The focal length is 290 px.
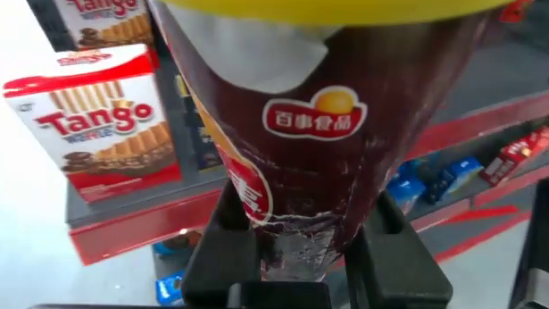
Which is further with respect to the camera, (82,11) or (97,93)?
(82,11)

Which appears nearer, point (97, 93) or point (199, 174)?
point (97, 93)

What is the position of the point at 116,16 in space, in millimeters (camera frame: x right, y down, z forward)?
(-217, -190, 406)

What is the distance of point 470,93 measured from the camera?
54.7 cm

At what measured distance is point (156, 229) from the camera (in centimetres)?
34.8

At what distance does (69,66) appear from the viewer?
233mm

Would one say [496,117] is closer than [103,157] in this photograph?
No

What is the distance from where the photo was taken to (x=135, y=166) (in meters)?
0.31

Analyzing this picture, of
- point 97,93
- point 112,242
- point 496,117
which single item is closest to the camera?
point 97,93

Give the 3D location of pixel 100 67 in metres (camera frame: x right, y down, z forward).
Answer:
(-0.140, -0.070, 0.237)

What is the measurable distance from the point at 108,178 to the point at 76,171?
0.102 ft

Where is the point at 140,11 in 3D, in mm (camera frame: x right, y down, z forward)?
(-187, -200, 413)

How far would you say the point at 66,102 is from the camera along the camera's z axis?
23.4 cm

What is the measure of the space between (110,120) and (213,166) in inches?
5.19

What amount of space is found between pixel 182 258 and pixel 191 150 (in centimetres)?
40.2

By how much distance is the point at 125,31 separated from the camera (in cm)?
42.3

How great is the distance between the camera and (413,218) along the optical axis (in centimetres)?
82.2

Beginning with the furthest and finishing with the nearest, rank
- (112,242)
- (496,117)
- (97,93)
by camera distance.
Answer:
(496,117), (112,242), (97,93)

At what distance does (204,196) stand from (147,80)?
154 millimetres

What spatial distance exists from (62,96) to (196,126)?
0.12 metres

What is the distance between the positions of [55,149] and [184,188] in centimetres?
13.1

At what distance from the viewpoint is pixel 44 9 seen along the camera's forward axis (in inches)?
15.02

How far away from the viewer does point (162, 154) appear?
318mm
